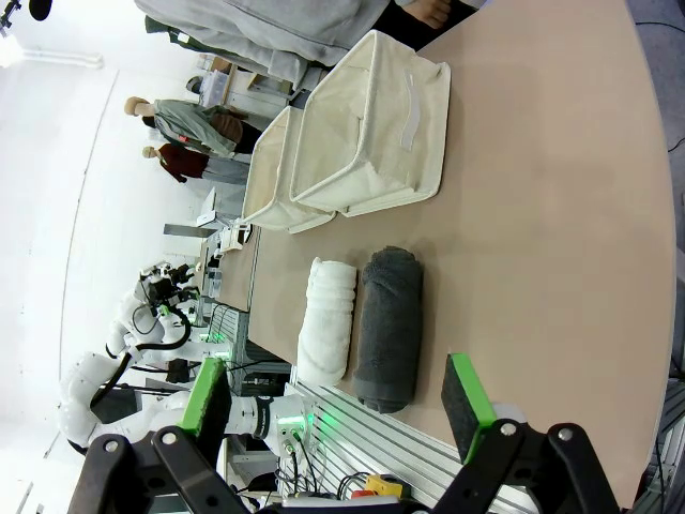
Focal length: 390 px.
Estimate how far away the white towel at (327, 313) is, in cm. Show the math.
Real size ≈ 20.7 cm
Edges: (318, 384), (334, 261)
Size in the image = √((334 - 318)² + (384 - 261)²) = 124 px
Distance from the camera = focal length · real size / size in the image = 390 · 20.7 / 124 = 65.1 cm
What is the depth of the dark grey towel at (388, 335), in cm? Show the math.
Real size ≈ 21.4 cm
Edges: (382, 412), (397, 247)
Size in the image = √((397 - 382)² + (412 - 247)²) = 166 px
Distance from the camera = focal length · real size / size in the image = 390 · 21.4 / 166 = 50.3 cm
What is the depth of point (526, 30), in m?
0.391
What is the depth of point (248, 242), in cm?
224.0
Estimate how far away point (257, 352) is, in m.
2.197
